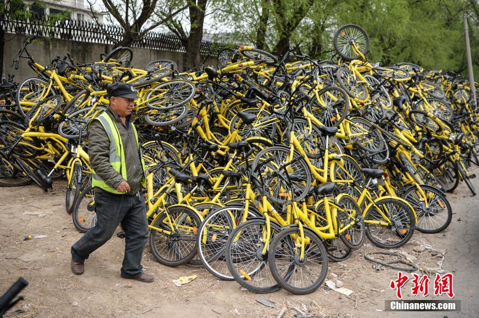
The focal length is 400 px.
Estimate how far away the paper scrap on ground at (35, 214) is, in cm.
603.5
